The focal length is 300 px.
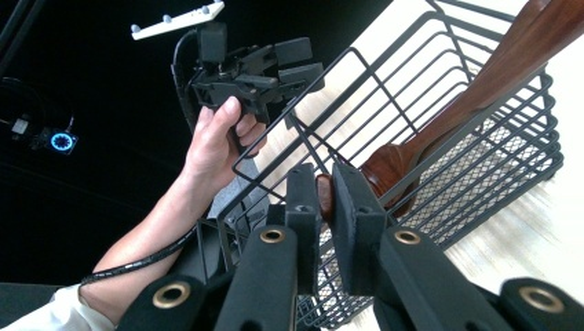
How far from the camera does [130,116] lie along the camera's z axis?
39.79 inches

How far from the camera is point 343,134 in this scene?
0.36m

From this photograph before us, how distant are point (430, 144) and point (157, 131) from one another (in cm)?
107.9

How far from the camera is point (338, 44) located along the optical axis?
3.312 feet

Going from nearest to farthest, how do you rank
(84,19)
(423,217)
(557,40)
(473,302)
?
(473,302), (557,40), (423,217), (84,19)

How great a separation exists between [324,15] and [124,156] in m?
0.85

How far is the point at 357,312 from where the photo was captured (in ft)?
0.74

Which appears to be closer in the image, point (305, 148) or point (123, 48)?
point (305, 148)

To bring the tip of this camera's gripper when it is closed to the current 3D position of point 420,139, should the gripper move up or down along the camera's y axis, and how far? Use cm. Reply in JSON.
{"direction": "up", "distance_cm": 2.1}

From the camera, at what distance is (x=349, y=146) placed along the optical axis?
348 mm

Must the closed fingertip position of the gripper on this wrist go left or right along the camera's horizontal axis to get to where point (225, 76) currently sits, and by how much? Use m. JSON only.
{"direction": "left", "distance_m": 0.072}

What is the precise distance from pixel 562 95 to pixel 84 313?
53.5 centimetres

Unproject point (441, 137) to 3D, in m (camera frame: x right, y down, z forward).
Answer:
(0.080, -0.015, 0.160)

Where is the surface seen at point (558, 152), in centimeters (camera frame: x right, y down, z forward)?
(16.5, -0.8, 18.4)

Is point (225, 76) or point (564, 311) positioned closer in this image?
point (564, 311)

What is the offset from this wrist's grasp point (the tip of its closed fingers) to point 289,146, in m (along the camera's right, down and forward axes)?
(-0.010, -0.019, 0.098)

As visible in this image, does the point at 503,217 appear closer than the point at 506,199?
No

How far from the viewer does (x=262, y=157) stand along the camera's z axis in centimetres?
45.2

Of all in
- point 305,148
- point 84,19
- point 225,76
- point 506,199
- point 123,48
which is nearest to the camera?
point 506,199

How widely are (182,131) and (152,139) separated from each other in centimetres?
11.3

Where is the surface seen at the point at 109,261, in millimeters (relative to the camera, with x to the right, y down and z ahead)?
(-235, 124, 384)

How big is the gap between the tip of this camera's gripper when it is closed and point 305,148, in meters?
0.29

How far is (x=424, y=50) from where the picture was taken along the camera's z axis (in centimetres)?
33.6

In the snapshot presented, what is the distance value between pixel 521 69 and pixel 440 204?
16.3 centimetres

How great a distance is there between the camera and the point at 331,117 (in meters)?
0.39

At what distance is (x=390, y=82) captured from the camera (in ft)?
1.15

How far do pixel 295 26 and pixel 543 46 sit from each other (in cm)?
92.0
